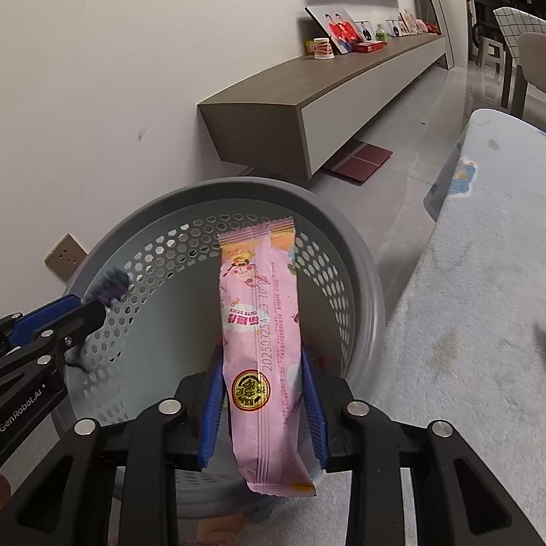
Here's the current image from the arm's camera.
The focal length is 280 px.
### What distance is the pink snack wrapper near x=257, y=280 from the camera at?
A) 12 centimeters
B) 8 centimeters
A) 12 centimeters

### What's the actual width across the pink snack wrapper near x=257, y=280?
3 centimeters.

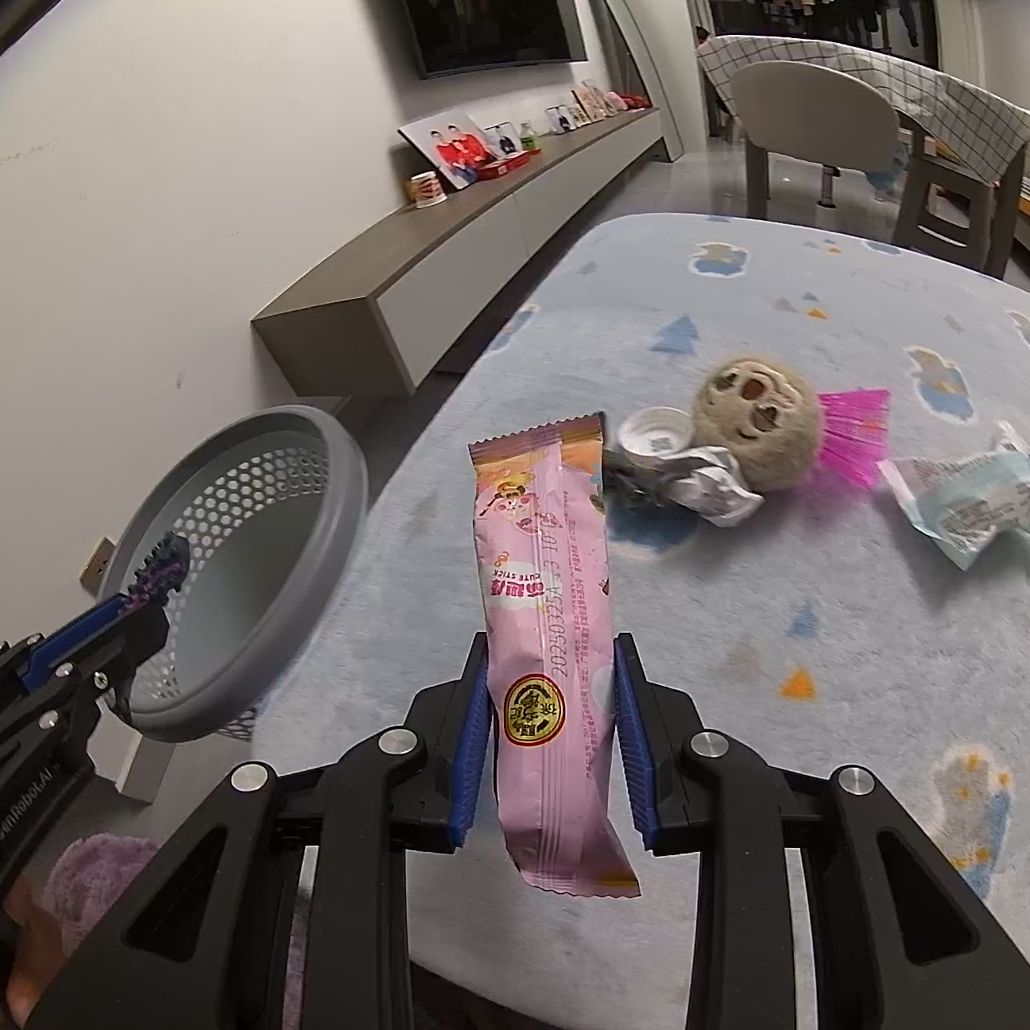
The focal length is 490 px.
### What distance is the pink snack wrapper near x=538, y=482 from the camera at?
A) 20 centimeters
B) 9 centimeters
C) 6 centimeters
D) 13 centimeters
D) 13 centimeters

